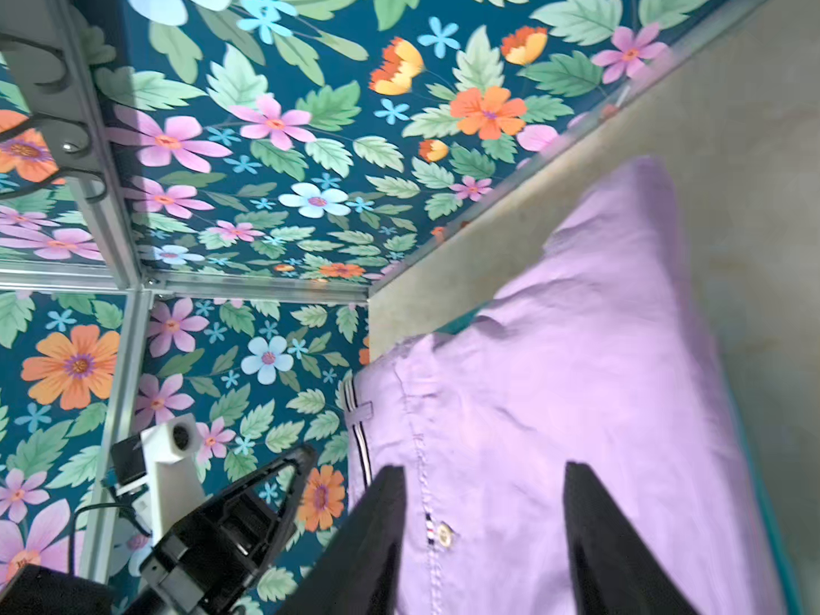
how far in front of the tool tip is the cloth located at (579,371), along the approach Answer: 83 millimetres.
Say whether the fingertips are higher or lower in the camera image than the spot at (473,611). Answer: Higher.
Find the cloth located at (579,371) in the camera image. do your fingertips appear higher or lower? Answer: Lower.
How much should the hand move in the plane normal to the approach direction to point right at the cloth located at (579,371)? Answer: Right 55 millimetres, down 35 millimetres.
